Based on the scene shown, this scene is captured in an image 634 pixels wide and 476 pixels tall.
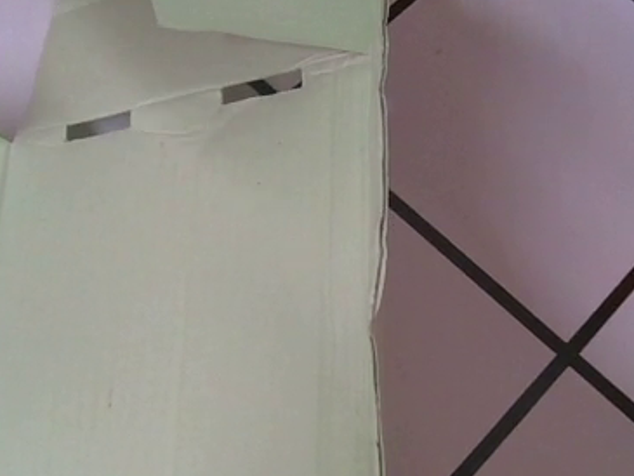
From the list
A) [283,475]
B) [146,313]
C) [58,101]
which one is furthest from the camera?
[58,101]

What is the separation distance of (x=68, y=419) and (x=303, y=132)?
0.267ft

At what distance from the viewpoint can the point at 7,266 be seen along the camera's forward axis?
0.166m

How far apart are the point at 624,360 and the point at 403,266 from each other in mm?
60

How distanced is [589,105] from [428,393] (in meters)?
0.094

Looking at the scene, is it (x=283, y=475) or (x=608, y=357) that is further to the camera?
(x=608, y=357)

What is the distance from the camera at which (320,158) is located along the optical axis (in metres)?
0.155

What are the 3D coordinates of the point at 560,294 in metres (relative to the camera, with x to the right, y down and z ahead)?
(0.062, 0.014, 0.170)

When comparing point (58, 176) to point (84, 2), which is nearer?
point (58, 176)

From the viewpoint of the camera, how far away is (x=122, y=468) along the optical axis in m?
0.144

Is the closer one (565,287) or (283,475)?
(283,475)

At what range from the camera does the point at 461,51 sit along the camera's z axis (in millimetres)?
198

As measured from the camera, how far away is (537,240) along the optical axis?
0.175m

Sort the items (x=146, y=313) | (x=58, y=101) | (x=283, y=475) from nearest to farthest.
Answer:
(x=283, y=475), (x=146, y=313), (x=58, y=101)

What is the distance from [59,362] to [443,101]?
4.69 inches

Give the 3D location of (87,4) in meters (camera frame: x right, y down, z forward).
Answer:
(-0.062, -0.063, 0.198)

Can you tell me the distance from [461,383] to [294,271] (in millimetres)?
50

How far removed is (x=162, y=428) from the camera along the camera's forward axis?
14.5cm

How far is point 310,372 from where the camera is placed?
5.47 inches

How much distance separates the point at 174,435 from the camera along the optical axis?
14.4cm

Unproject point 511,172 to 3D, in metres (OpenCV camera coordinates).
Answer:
(0.052, -0.017, 0.183)

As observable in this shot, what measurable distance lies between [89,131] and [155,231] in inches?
1.34

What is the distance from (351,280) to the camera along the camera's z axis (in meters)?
0.142
